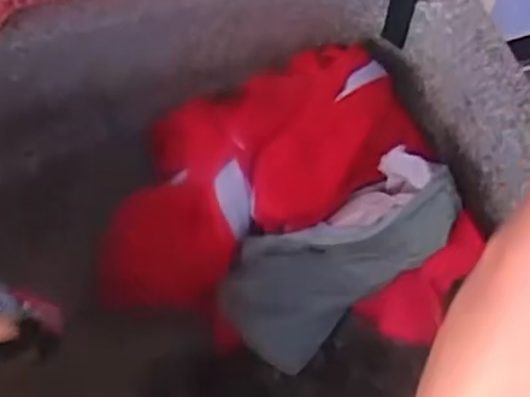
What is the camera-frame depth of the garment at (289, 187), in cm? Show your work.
Edges: (102, 243), (484, 243)
True size parallel to the image plane ≈ 33.9 cm
Size in pixels = 484 − 102 = 382 px
Focal length ≈ 770 px
Depth = focal length × true size ÷ size in pixels = 770 × 33.9 ÷ 382 = 68.3 cm
